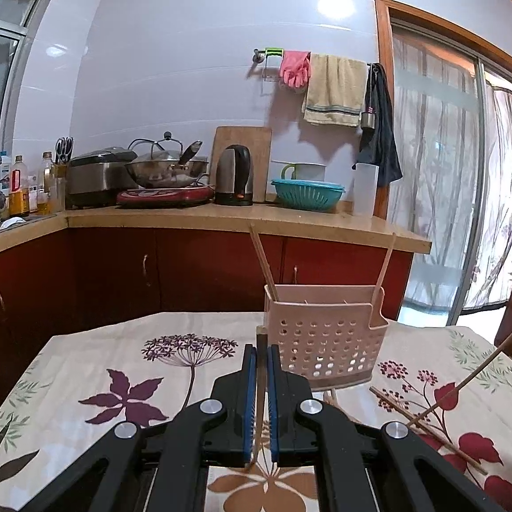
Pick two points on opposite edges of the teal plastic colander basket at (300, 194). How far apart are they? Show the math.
Actual size ≈ 23.5 cm
Edge pixels: (276, 192), (340, 198)
Size in pixels = √((340 − 276)² + (198 − 192)²) = 64 px
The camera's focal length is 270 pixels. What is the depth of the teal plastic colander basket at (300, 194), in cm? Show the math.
Distance = focal length × actual size / size in pixels = 270 × 23.5 / 64 = 99.1 cm
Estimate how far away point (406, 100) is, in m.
1.129
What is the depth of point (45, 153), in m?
0.747
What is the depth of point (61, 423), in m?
0.252
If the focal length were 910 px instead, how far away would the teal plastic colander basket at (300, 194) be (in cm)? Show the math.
Distance = focal length × actual size / size in pixels = 910 × 23.5 / 64 = 334.1 cm
